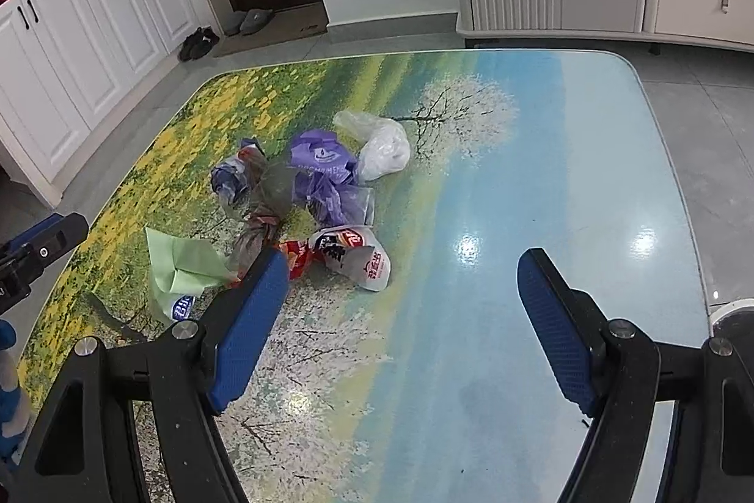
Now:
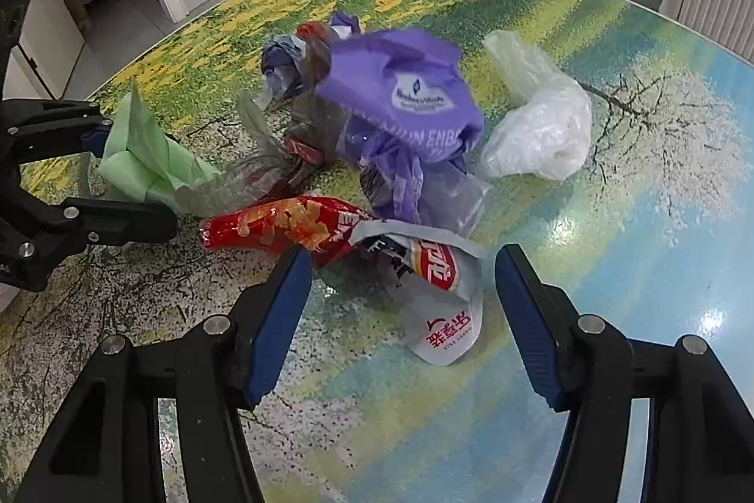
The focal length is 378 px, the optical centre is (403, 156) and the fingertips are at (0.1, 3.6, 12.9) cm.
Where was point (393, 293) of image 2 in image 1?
[342, 272]
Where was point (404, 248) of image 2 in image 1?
[334, 236]
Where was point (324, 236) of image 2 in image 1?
[295, 257]
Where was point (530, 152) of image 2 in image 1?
[379, 161]
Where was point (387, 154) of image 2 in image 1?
[318, 190]
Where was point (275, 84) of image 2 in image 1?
[227, 194]
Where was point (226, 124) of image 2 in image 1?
[204, 232]
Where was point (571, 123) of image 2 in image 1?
[394, 140]
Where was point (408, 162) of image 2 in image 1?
[329, 189]
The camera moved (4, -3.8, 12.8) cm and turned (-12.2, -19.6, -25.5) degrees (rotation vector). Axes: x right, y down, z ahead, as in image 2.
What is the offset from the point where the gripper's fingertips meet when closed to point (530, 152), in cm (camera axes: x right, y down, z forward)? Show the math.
Match in image 1: (379, 161)
Lens distortion: small
Without the rotation = (379, 161) rotated by (12.2, 19.6, 25.5) degrees = (527, 98)
Shift in y = 98 − 152 = -54 px
Pixels from centre = 98 − 156 = -58 px
Depth = (focal length × move down − pixels from centre × move ahead) / shift = (378 × (-3.8) − (-58) × 12.8) / (-54) = (-1436.4 − (-742.4)) / (-54) = -694 / (-54) = 12.9 cm
Right of the camera ≈ 4.5 cm
Down from the camera ≈ -0.2 cm
Offset = (right, down, depth) − fingertips = (4.5, -0.2, 12.9) − (0.1, 3.6, 12.9) = (4.4, -3.8, 0.0) cm
Would closing now pinch that exact spot? no
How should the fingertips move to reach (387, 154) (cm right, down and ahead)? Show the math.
Match in image 1: (318, 190)
Lens distortion: small
Without the rotation = (318, 190) rotated by (12.2, 19.6, 25.5) degrees = (457, 100)
Shift in x = 457 − 387 = 70 px
Pixels from centre = 457 − 403 = 54 px
Depth = (focal length × move right − pixels from centre × move ahead) / shift = (378 × 4 − 54 × 12.8) / 70 = (1512 − 691.2) / 70 = 820.8 / 70 = 11.7 cm
Right of the camera = (x − centre x) × depth / focal length = (387 − 403) × 11.7 / 378 = -0.5 cm
Down from the camera = (y − centre y) × depth / focal length = (154 − 156) × 11.7 / 378 = -0.1 cm
Offset = (right, down, depth) − fingertips = (-0.5, -0.1, 11.7) − (0.1, 3.6, 12.9) = (-0.6, -3.7, -1.2) cm
Would closing now pinch that exact spot? no
